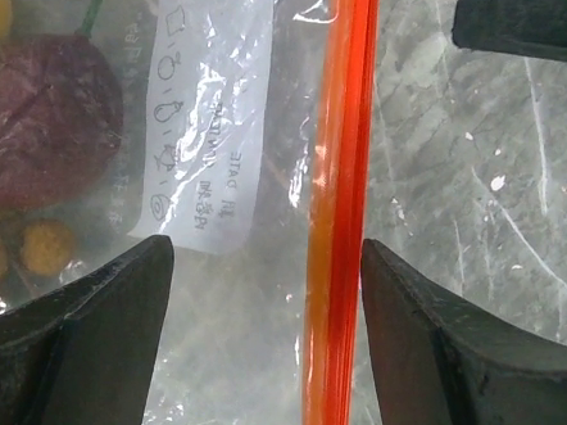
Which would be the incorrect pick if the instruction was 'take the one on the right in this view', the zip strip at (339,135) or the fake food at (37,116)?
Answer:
The fake food.
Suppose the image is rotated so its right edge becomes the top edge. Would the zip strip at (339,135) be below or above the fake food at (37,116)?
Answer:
Above.
